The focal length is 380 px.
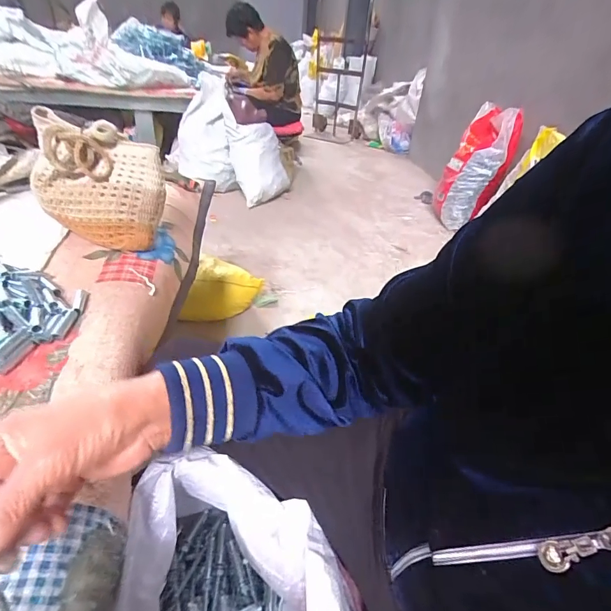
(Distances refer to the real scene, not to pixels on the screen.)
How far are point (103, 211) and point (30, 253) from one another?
126 millimetres

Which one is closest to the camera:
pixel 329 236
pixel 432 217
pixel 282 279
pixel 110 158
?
pixel 110 158

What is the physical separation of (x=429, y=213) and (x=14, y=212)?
2.265 metres

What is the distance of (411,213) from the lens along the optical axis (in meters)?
2.411

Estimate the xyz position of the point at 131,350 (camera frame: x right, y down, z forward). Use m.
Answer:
(-0.197, 0.051, 0.435)

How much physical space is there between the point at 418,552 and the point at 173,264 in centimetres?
52.9

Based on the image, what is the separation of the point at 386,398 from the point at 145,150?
502mm

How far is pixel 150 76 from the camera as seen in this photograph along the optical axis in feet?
6.635

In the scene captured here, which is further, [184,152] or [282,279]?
[184,152]

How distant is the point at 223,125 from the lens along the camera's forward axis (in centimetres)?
202.9

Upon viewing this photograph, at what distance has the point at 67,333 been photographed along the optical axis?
43.4 centimetres

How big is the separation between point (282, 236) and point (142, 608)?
1708 millimetres

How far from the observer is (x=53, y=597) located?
9.74 inches

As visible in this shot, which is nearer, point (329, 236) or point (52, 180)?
point (52, 180)

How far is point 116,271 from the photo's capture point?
21.46 inches

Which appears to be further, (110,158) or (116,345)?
(110,158)

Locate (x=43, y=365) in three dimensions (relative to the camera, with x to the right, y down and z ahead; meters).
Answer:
(-0.269, 0.061, 0.395)

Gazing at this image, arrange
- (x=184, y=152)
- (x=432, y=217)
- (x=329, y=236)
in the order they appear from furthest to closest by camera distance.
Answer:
1. (x=432, y=217)
2. (x=184, y=152)
3. (x=329, y=236)

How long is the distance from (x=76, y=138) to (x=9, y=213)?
0.230m

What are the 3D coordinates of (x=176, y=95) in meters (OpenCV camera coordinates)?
(-0.763, -1.242, 2.274)

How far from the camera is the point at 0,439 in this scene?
0.231 meters

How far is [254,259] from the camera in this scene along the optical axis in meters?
1.705

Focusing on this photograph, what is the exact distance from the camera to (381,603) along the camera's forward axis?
0.348 meters
